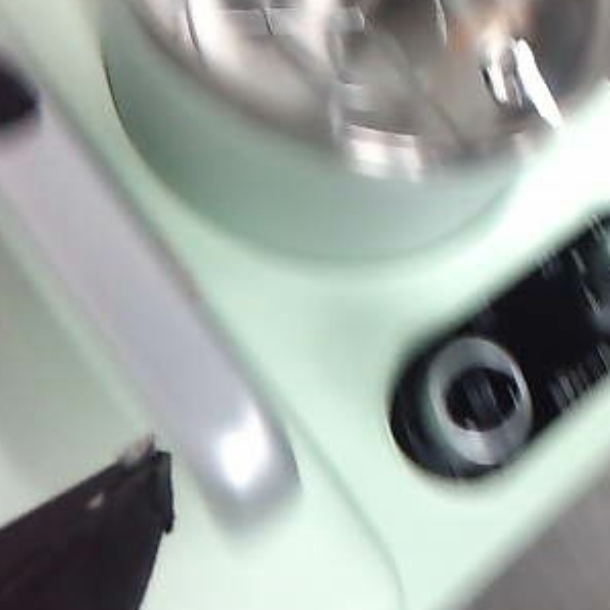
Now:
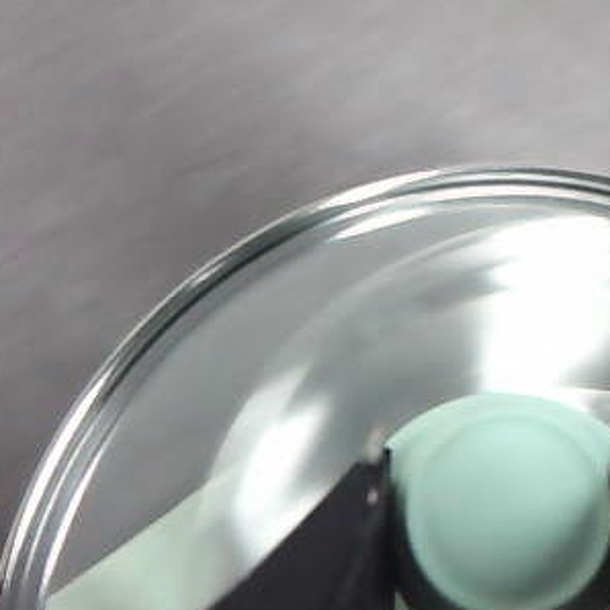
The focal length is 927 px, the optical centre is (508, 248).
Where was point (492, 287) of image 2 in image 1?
out of view
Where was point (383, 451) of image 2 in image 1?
moved
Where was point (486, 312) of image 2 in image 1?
out of view
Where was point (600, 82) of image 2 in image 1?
out of view
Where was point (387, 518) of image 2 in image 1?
on the gripper
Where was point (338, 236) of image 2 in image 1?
out of view
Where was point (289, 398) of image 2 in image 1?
out of view
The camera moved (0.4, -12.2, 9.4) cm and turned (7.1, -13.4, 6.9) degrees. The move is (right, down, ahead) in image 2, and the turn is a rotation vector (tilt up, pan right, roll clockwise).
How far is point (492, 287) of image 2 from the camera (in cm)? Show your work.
In image 1: out of view, so can't triangulate
Estimated depth ≈ 18.5 cm
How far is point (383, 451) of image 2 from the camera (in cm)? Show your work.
In image 1: it moved, so can't triangulate
Estimated depth ≈ 11.6 cm
